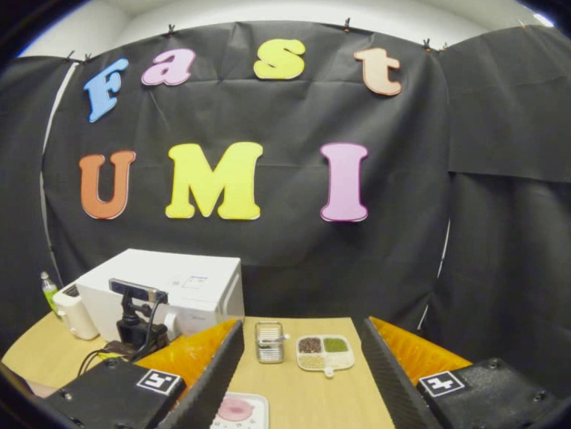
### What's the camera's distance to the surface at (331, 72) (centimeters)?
76.7

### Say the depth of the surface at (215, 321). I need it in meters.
0.427

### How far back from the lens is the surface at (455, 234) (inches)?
30.0

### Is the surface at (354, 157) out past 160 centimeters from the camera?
no

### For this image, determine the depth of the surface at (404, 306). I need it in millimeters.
888

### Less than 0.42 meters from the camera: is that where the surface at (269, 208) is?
no

